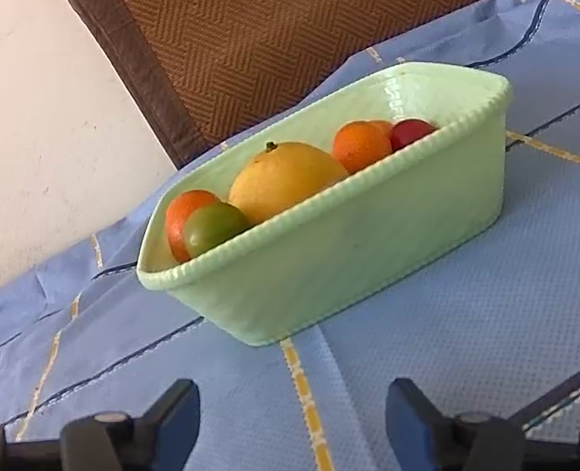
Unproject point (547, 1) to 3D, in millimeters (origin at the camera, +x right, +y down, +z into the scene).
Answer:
(206, -189, 412)

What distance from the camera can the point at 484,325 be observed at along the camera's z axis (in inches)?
7.38

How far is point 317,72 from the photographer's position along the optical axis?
49.5 centimetres

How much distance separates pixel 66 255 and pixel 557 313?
45.2 centimetres

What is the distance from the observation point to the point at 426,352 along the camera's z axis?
0.190 meters

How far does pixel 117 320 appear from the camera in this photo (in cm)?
35.3

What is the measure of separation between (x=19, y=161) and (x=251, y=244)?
393 millimetres

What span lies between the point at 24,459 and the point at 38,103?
473 millimetres

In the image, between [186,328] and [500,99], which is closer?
[500,99]

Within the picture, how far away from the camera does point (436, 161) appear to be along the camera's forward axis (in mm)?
207

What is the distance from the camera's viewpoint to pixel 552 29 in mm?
410

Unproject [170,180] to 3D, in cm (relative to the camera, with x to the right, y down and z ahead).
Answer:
(-10.2, -4.7, 49.3)

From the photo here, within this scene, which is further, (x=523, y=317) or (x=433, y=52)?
(x=433, y=52)

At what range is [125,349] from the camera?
1.011ft

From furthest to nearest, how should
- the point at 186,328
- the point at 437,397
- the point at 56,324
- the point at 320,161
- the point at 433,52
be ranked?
the point at 433,52 → the point at 56,324 → the point at 186,328 → the point at 320,161 → the point at 437,397

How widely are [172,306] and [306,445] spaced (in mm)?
168

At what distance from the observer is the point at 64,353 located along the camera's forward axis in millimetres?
347

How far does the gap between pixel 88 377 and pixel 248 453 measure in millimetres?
148

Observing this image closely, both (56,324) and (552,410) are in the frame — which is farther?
(56,324)

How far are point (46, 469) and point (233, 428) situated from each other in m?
0.125

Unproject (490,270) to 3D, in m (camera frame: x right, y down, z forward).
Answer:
(0.074, 0.013, 0.209)

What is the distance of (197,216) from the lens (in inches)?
9.44

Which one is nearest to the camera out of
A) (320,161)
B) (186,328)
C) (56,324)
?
(320,161)
